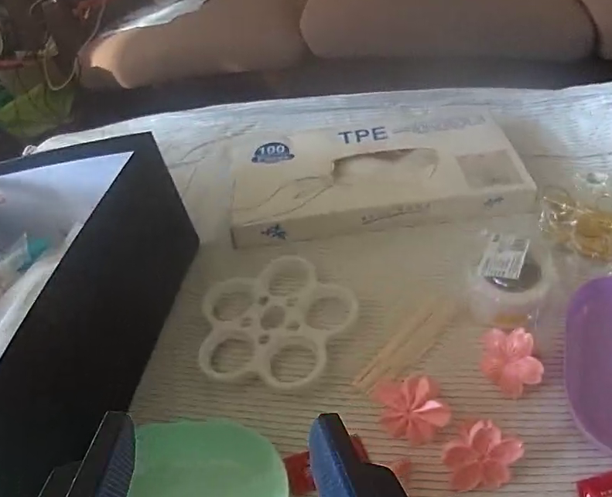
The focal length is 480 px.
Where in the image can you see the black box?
(92, 309)

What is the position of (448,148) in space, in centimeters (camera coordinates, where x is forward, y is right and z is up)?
(42.2, 13.3, 9.3)

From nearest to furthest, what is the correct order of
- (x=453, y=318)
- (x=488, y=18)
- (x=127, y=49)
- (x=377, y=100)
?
1. (x=453, y=318)
2. (x=377, y=100)
3. (x=488, y=18)
4. (x=127, y=49)

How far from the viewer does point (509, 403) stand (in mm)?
261

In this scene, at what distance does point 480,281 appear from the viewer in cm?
29.9

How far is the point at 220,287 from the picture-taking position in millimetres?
354

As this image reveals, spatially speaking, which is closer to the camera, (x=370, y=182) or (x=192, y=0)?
(x=370, y=182)

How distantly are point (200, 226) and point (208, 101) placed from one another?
783 mm

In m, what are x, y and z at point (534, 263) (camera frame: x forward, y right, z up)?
(0.295, 0.155, -0.007)

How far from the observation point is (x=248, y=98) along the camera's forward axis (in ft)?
3.600

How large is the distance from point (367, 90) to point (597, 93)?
0.641 m

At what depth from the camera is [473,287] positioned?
0.298m

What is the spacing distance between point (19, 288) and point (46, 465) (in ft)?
0.625

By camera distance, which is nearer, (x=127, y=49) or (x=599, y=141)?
(x=599, y=141)

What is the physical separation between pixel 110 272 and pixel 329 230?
178mm

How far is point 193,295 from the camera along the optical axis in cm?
37.2

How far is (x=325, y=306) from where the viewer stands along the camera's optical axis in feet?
1.076

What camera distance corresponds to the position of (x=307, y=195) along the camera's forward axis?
1.332 ft
